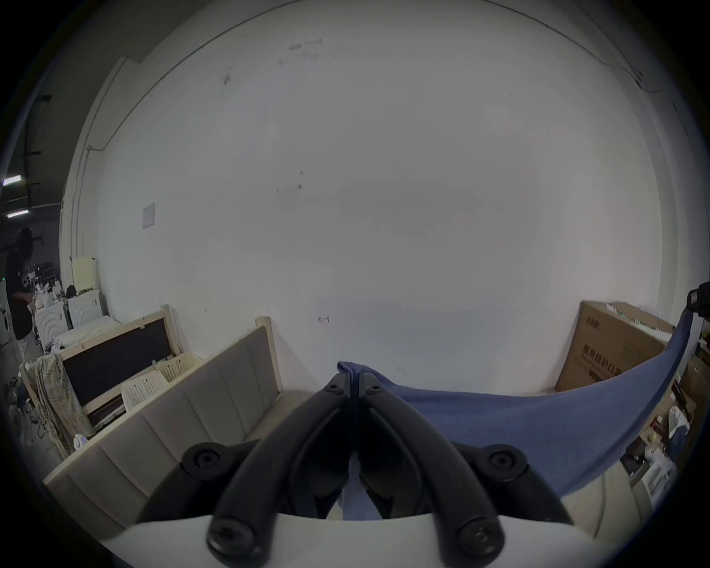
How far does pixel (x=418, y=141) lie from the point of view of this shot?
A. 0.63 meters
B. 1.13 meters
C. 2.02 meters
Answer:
A. 0.63 meters
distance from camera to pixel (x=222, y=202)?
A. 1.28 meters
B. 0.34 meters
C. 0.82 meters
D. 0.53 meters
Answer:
C. 0.82 meters
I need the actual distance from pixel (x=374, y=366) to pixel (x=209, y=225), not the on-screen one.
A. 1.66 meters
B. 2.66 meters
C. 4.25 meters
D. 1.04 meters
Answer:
D. 1.04 meters
